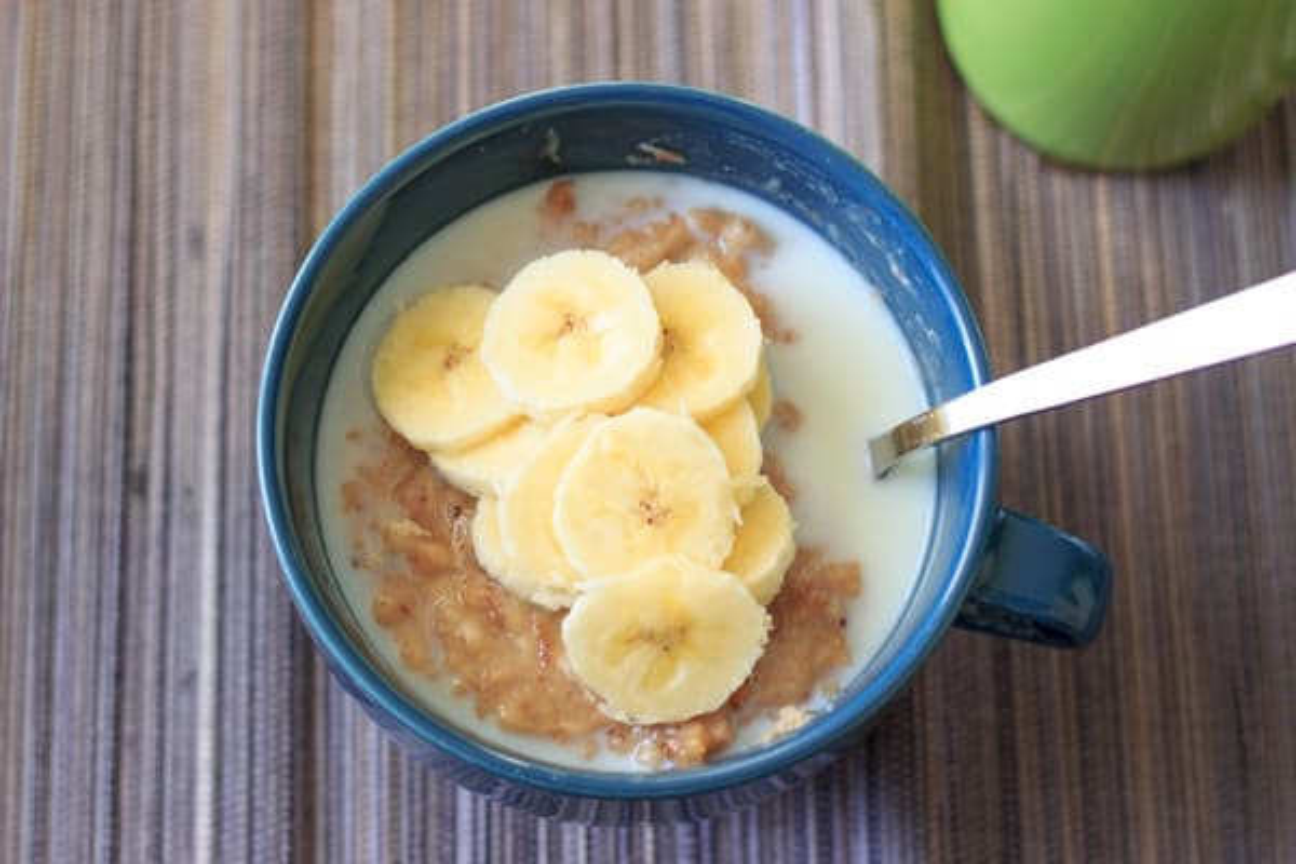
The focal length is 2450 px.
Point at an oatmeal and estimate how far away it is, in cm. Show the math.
Position in the image: (800, 463)
Edges: (363, 623), (899, 342)
Size in pixels = sqrt((899 - 363)**2 + (623 - 342)**2) = 605 px
Real size ~ 10.6 cm
Distance from the camera = focal length * real size / size in pixels = 2450 * 10.6 / 605 = 42.9 cm
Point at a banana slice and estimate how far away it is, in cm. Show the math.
Position in the image: (664, 640)
Edges: (569, 655), (767, 625)
Size in pixels = sqrt((767 - 569)**2 + (655 - 625)**2) = 200 px
Real size ~ 3.3 cm
Distance from the camera = focal length * real size / size in pixels = 2450 * 3.3 / 200 = 40.4 cm
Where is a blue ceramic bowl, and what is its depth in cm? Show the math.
Position in the image: (711, 156)
Edges: (348, 208), (1081, 636)
Size in pixels = sqrt((1081 - 348)**2 + (636 - 208)**2) = 849 px
Real size ~ 14.6 cm
Distance from the camera = focal length * real size / size in pixels = 2450 * 14.6 / 849 = 42.1 cm
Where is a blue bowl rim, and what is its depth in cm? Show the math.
Position in the image: (510, 763)
Edges: (446, 128), (763, 776)
Size in pixels = sqrt((763 - 446)**2 + (776 - 128)**2) = 721 px
Real size ~ 11.7 cm
Distance from the camera = focal length * real size / size in pixels = 2450 * 11.7 / 721 = 39.8 cm
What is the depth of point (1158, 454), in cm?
46.7
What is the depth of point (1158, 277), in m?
0.476
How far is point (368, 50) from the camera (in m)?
0.477
